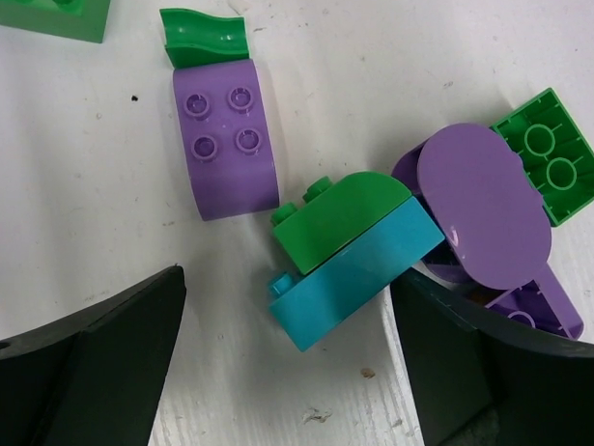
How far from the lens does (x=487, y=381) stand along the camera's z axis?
0.240 feet

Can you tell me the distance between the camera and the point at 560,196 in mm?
149

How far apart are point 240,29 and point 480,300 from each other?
0.144 metres

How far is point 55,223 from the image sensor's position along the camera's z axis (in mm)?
151

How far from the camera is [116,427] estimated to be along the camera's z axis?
0.309 feet

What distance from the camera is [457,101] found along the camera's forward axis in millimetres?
170

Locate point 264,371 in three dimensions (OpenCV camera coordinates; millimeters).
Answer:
(-13, 60, 154)

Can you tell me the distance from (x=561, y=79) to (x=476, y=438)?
0.563ft

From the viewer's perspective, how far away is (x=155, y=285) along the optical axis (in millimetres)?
121

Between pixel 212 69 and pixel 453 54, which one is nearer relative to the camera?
pixel 212 69

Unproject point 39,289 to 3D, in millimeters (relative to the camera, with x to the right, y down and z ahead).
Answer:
(-100, 26, 148)

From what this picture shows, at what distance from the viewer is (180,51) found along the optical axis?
0.145 meters

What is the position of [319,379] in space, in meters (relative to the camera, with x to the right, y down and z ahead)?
(0.009, 0.064, 0.155)

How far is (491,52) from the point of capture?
17.3 centimetres

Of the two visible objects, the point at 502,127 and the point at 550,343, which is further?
the point at 502,127

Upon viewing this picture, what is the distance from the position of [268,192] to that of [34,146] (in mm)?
96

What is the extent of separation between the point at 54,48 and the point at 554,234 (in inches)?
9.02

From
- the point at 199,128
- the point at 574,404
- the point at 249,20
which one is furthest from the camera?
the point at 249,20

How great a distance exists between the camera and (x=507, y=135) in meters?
0.153

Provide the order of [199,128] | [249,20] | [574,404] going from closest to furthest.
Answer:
1. [574,404]
2. [199,128]
3. [249,20]

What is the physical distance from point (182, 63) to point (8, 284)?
4.31 inches

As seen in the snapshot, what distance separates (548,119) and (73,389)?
183 millimetres
